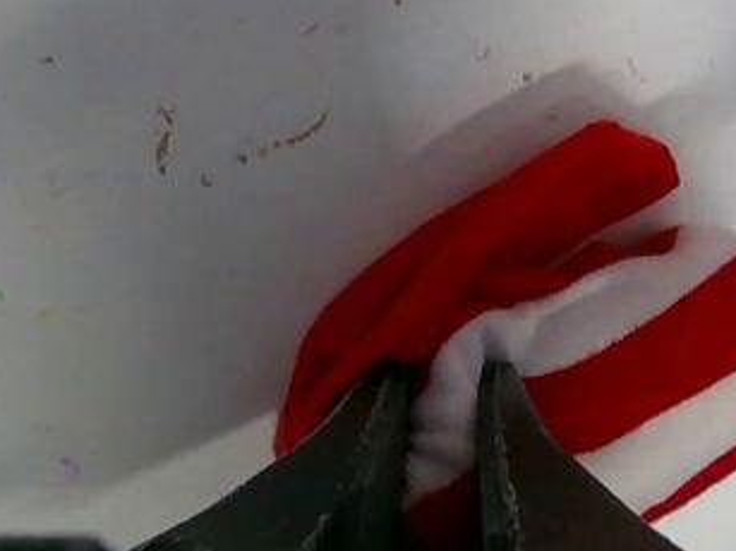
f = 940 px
I wonder if point (276, 343) is further away from the camera than point (118, 238). Yes or no?
yes
How far off is point (109, 101) from whoever took this picture, in mm?
114
Judge whether point (677, 374) lies more than 70 millimetres away from the camera. Yes or no?
yes
How much is the distance from point (339, 128) to point (118, 238), in mm?
32
So how far away from us is point (432, 113) in this picture, in mm?
137
Could you estimate how far point (15, 501) is from the camera, in mm?
138
From the viewpoint of this shot, is point (339, 128) under 200 millimetres away? Yes or no?
yes
